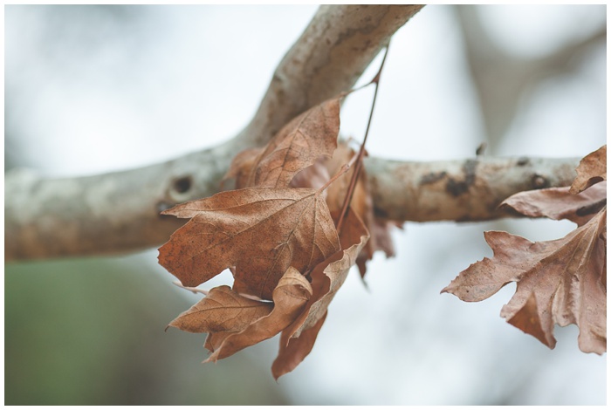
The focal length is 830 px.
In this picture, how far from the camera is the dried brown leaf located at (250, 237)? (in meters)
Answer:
Around 0.547 meters.
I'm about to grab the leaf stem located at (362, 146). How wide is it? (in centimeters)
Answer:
Around 0.3 centimeters.
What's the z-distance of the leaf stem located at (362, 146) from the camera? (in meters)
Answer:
Around 0.621 meters.
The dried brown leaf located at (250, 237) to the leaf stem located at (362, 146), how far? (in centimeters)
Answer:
Around 12.6 centimeters.
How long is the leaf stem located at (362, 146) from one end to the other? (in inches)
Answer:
Around 5.7 inches.
